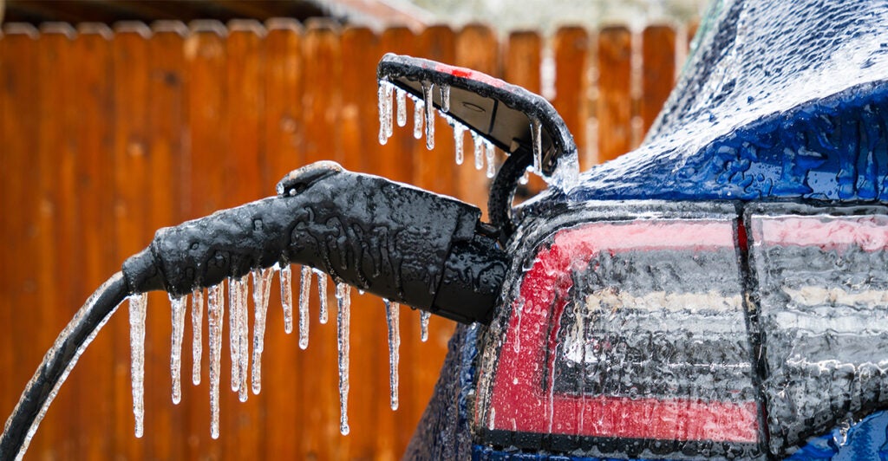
### Please tell me how long the icicle at <342, 351> is. (Unit: m)
0.095

### need width of the icicle at <342, 351>
(Unit: m)
0.007

### I need the actual distance from the icicle cluster at <259, 331> to the icicle at <342, 351>, not the on-screen one. (Unit: m)
0.064

### Can you estimate how long the icicle cluster at <259, 331> is? (Unit: m)
0.186

